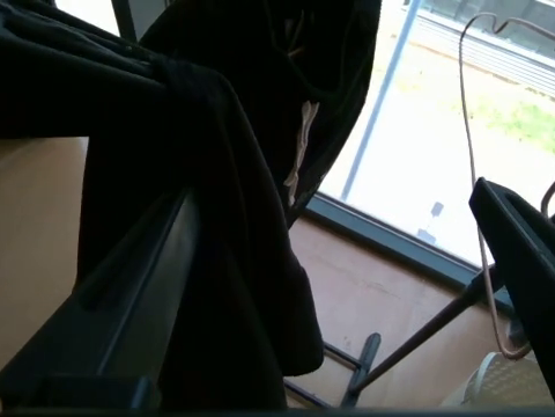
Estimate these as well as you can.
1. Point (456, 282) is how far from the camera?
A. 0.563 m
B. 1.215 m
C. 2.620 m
B
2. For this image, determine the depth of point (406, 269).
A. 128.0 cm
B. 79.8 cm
A
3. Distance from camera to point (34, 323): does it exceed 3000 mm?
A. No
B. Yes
A
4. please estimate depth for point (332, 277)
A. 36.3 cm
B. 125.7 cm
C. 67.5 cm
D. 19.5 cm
B
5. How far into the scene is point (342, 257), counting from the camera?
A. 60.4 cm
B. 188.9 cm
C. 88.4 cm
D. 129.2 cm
D
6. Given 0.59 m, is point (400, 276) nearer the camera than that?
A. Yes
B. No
B
